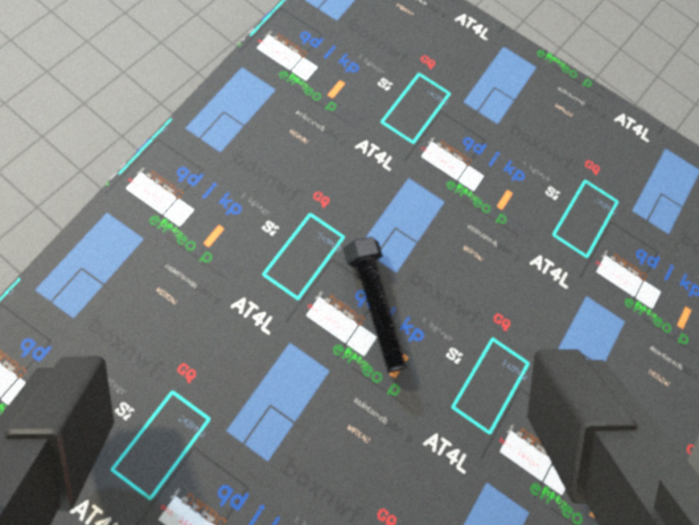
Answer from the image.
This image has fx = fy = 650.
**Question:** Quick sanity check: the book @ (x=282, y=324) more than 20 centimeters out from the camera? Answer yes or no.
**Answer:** no

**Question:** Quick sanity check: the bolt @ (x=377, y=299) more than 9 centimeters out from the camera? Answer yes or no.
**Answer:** yes

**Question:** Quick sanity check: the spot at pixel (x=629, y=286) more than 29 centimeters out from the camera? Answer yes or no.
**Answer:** no

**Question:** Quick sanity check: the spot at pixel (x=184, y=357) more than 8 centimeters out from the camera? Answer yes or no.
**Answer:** yes

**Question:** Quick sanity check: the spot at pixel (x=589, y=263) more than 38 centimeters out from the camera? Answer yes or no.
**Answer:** no

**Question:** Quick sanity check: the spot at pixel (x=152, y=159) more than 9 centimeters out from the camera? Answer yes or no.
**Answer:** yes

